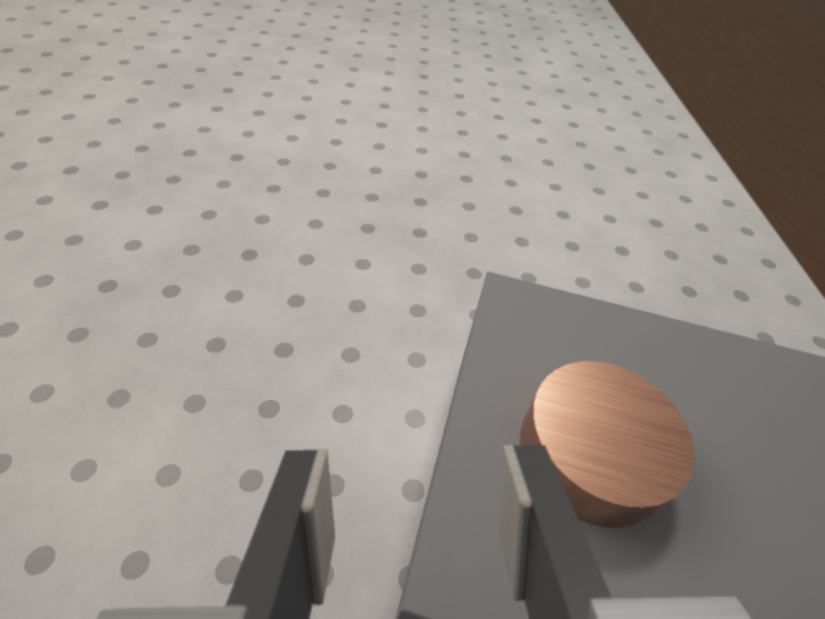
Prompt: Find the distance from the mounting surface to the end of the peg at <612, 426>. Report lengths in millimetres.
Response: 16

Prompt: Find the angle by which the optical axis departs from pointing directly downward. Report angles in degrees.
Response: 42

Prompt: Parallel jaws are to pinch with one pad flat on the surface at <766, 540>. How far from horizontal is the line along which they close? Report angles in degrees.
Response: 90

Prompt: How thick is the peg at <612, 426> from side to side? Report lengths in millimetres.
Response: 46

